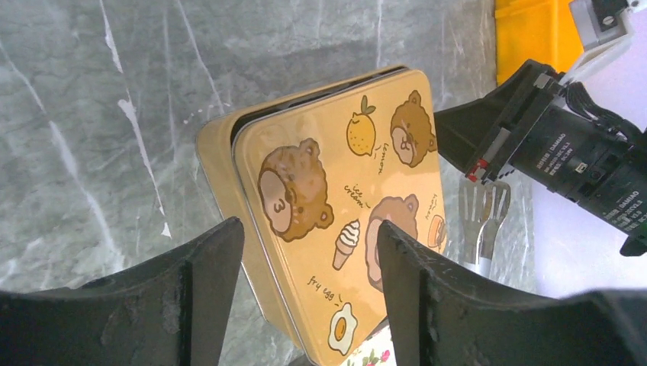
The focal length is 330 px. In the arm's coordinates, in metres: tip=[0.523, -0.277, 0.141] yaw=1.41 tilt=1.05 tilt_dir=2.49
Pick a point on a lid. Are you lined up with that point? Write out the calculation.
Lid: at (336, 160)
Going straight down, the gripper lands at: (251, 213)
Offset right in the picture ≈ 0.060 m
Offset up in the picture ≈ 0.033 m
Picture right, in the arm's axes = (cos(yaw), sin(yaw)) = (cos(1.41), sin(1.41)) = (0.160, 0.987)
Picture up, in the arm's axes = (-sin(yaw), cos(yaw)) = (-0.987, 0.160)
Move = offset right × picture right + offset up × picture up = 0.060 × (0.160, 0.987) + 0.033 × (-0.987, 0.160) = (-0.023, 0.065) m
New position = tip + move = (0.523, -0.277) + (-0.023, 0.065) = (0.500, -0.212) m
Distance to move = √((-0.023)² + 0.065²) = 0.069 m
Lined up (within 0.02 m)? 0.069 ≥ 0.02, so no
